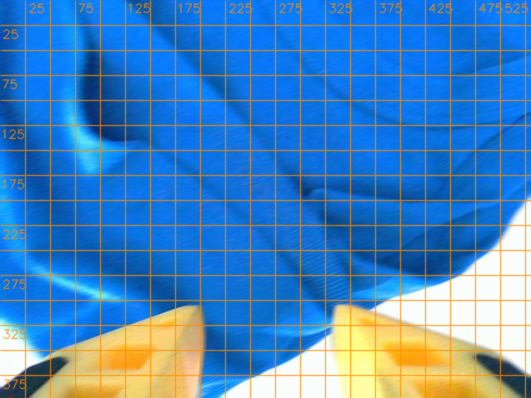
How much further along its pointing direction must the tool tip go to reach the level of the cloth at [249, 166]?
7.9 cm

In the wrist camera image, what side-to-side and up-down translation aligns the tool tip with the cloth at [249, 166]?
Left: 0.8 cm; up: 1.8 cm

